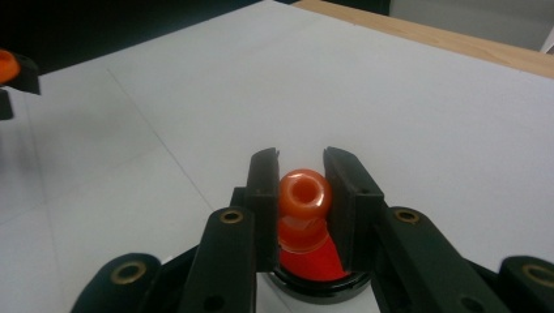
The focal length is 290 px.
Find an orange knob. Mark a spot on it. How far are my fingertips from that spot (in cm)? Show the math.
Where the fingertips would meet: pixel (299, 172), depth ≈ 11.2 cm
Orange knob: pixel (305, 197), depth ≈ 9.1 cm
Forward = object depth - fingertip depth = 9.1 - 11.2 = -2.1 cm
Right of the fingertips ≈ 0.0 cm
Down from the fingertips ≈ 0.7 cm
Distance = √(forward² + right² + down²) = √((-2.1)² + 0.0² + 0.7²) = 2.2 cm
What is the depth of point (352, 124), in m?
0.234
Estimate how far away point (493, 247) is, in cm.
15.0
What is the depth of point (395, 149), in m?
0.209
